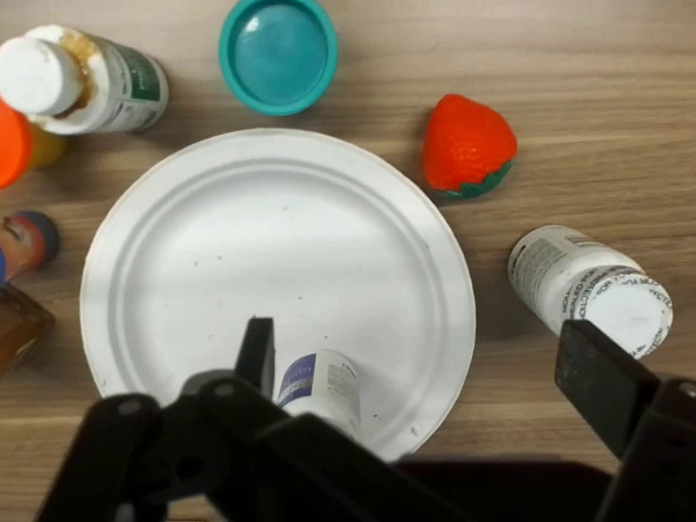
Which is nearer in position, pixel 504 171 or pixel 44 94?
pixel 44 94

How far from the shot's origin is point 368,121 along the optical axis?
284 mm

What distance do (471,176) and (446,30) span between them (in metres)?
0.08

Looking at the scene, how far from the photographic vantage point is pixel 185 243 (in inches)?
11.76

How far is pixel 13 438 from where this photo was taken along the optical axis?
0.34 metres

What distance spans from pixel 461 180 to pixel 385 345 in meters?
0.11

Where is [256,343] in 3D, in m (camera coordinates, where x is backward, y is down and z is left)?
(-0.135, 0.021, 0.024)

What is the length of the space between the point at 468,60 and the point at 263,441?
0.24 m

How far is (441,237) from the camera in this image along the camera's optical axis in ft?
0.92

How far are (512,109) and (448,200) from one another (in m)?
0.06

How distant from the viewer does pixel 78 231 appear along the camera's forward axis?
0.982 ft

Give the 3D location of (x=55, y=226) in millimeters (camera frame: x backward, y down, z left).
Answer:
(-298, -20, 169)

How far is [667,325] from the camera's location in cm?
22.5

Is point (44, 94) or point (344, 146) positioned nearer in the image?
point (44, 94)

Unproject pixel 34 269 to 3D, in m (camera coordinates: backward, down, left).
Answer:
(-0.305, 0.005, 0.186)

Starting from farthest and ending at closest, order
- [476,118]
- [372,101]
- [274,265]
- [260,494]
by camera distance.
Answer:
[274,265], [372,101], [476,118], [260,494]

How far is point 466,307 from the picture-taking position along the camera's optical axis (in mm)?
292

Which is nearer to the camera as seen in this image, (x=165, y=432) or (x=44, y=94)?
(x=165, y=432)

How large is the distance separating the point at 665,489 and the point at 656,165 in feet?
0.83

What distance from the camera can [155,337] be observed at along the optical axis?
0.31 m

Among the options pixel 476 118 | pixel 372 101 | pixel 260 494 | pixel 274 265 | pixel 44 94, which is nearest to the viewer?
pixel 260 494

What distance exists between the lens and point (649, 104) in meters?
0.28

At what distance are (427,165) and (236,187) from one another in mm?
102
